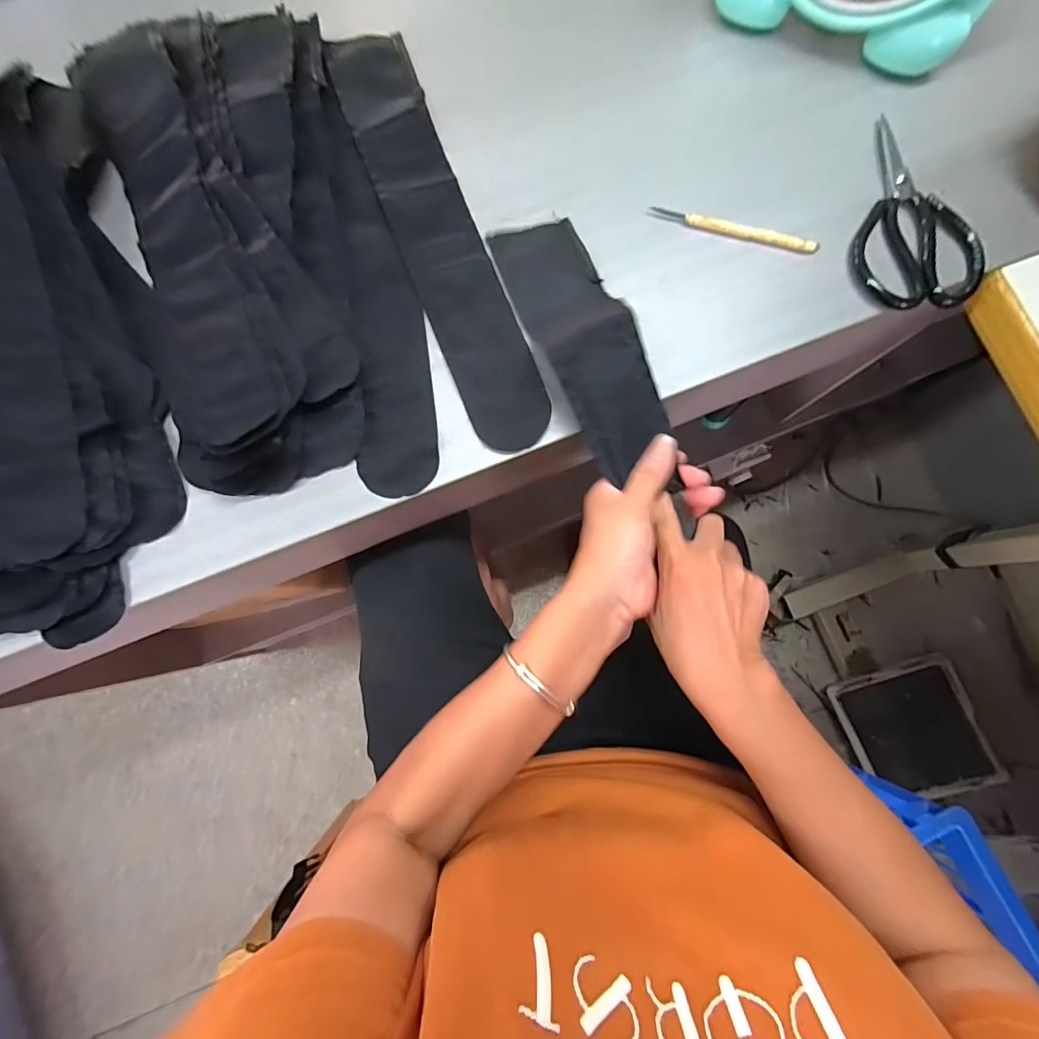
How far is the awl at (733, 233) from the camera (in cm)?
40.8
